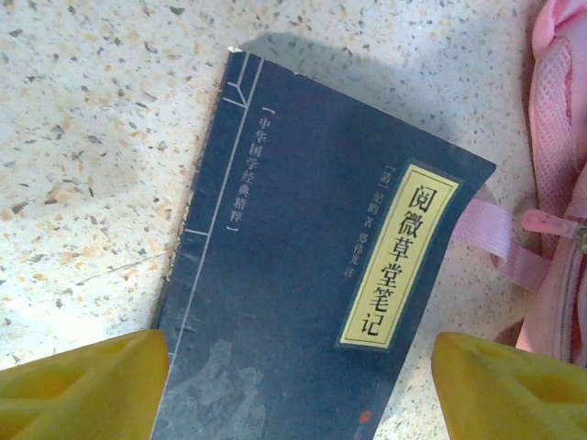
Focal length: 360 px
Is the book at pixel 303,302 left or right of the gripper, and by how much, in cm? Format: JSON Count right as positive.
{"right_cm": 0.2}
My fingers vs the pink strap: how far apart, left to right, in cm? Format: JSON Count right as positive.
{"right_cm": 11.4}
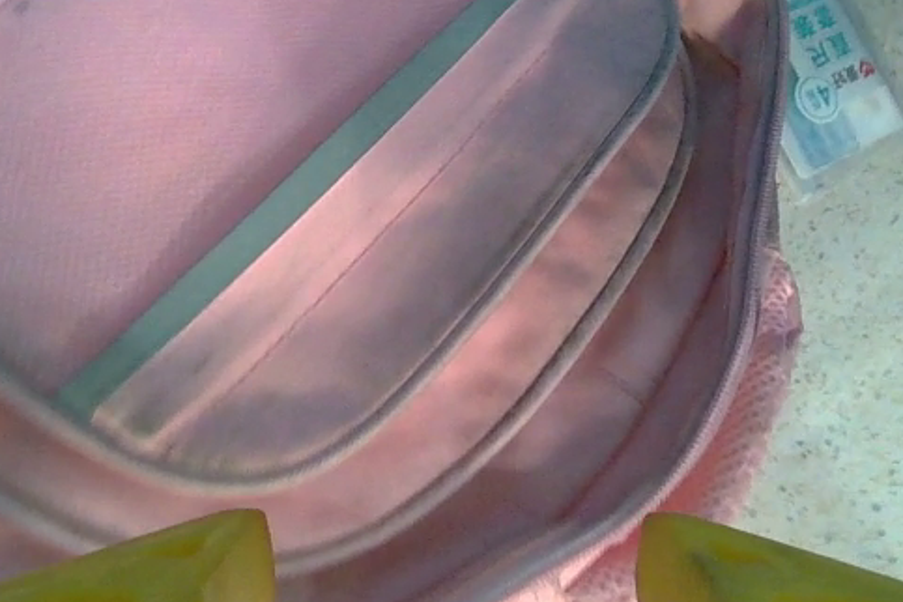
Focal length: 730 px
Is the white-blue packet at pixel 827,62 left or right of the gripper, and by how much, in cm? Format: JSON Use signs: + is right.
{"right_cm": 17.6}
